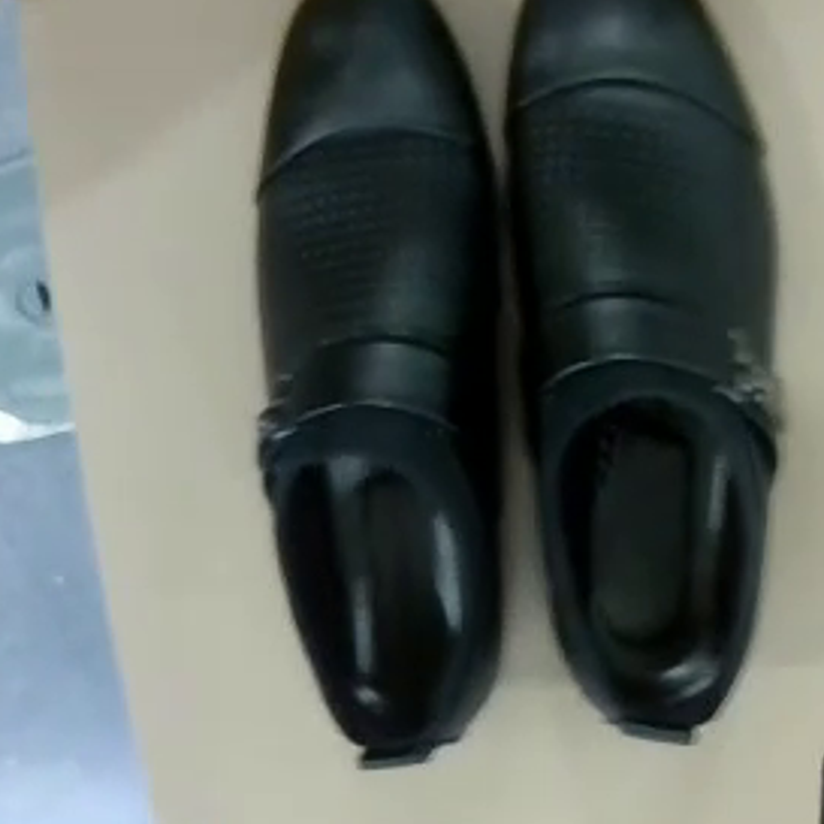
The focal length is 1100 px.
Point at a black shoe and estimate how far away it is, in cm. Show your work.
Location: (378, 179)
Opposite edges: (268, 362), (494, 358)
Size in pixels = √((494 − 268)² + (362 − 358)²) = 226 px
True size ≈ 7.4 cm
Distance from the camera = focal length × true size ÷ size in pixels = 1100 × 7.4 ÷ 226 = 36.0 cm
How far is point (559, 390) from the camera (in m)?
0.313
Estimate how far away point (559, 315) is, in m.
0.315
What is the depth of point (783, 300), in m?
0.372
